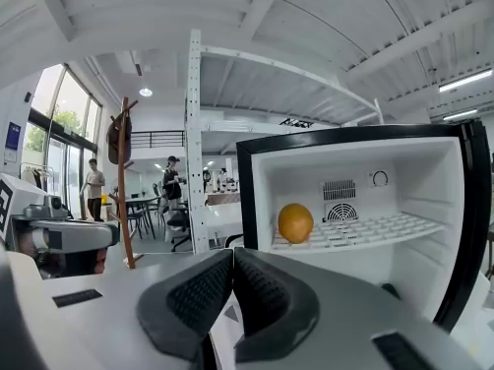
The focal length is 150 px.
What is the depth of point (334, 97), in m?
1.053
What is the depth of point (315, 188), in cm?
36.2
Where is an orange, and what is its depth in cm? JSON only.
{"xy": [296, 222], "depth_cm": 23.8}
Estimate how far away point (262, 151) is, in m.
0.204
